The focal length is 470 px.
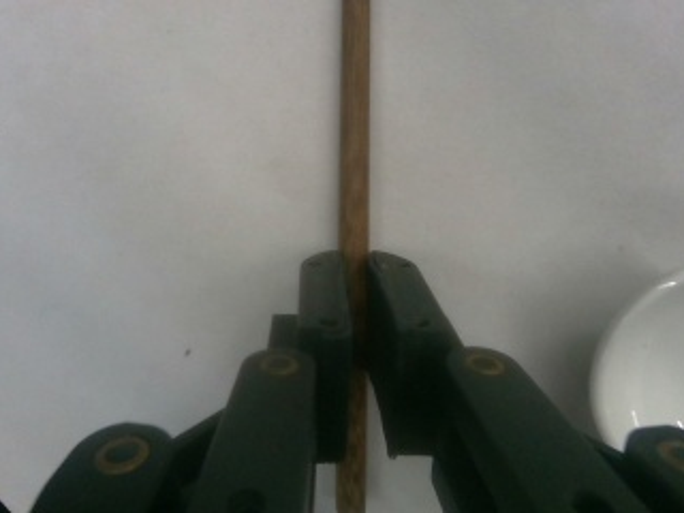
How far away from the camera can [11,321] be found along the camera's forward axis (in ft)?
0.359

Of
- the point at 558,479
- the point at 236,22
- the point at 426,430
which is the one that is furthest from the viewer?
the point at 236,22

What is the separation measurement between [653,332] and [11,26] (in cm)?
16.9

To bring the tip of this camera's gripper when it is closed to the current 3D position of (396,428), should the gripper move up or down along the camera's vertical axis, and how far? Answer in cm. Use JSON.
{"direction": "down", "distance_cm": 2.0}

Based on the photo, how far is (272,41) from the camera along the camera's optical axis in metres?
0.107

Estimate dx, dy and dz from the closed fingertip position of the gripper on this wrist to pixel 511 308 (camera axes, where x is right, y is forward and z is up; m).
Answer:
(0.039, 0.000, -0.006)

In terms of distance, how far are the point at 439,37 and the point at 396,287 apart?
64 millimetres

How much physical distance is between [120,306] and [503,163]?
0.320ft

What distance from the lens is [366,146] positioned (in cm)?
10.8

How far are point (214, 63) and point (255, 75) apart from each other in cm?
1.0

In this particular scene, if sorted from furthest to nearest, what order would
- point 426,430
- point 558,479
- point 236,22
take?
point 236,22 → point 426,430 → point 558,479

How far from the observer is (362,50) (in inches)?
4.16

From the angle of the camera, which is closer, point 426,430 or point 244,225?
point 426,430

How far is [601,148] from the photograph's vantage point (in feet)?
0.365

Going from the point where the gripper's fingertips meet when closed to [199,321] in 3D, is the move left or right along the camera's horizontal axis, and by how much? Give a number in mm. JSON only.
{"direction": "left", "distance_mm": 36}

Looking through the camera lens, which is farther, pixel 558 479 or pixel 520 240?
pixel 520 240

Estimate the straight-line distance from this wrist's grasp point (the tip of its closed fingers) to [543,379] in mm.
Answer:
52

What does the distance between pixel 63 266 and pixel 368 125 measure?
0.081 meters

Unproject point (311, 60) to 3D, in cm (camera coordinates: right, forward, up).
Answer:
(-0.7, 10.8, 4.6)

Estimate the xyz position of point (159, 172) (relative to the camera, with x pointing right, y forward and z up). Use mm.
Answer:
(-44, 108, 20)

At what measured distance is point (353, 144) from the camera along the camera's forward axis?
10.7 centimetres

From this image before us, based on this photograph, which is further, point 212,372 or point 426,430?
point 212,372

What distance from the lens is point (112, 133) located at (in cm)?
10.7

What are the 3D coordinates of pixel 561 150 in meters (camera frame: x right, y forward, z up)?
(0.051, 0.111, 0.025)

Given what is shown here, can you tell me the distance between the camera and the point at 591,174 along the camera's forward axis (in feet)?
0.366

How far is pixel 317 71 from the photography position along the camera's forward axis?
10.8 cm
